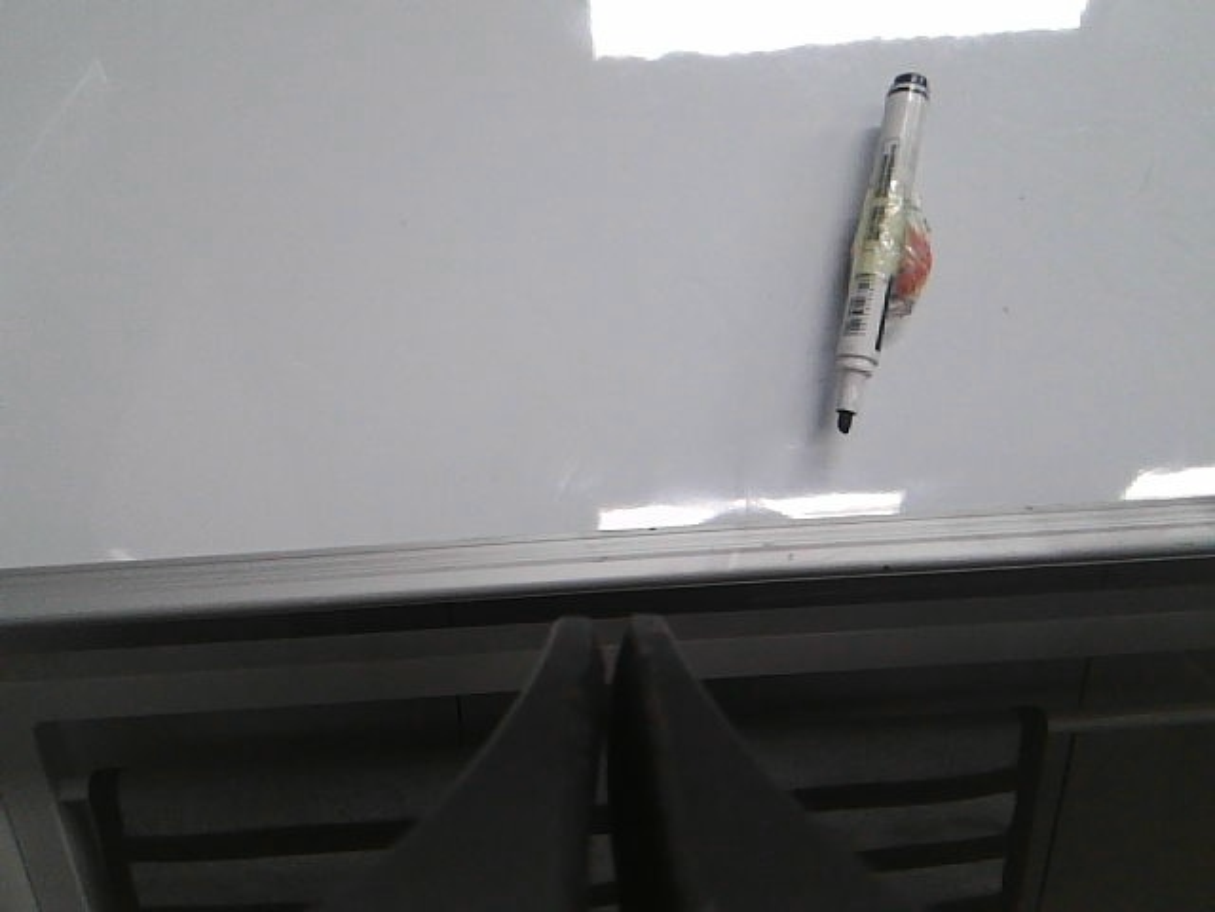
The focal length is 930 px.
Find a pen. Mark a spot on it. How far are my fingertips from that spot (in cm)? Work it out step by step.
Where the fingertips would meet: pixel (605, 684), depth: about 11.6 cm
Pen: pixel (879, 238), depth: about 33.2 cm
Ahead = object depth - fingertip depth = 33.2 - 11.6 = 21.6 cm
Right of the fingertips: about 9.6 cm
Down from the fingertips: about -9.6 cm
Total distance = sqrt(ahead^2 + right^2 + down^2) = sqrt(21.6^2 + 9.6^2 + (-9.6)^2) = 25.5 cm
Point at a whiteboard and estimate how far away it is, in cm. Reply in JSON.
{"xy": [365, 270], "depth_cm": 34.2}
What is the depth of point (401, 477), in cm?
32.9
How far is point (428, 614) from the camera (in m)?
0.329
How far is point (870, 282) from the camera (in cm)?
32.9
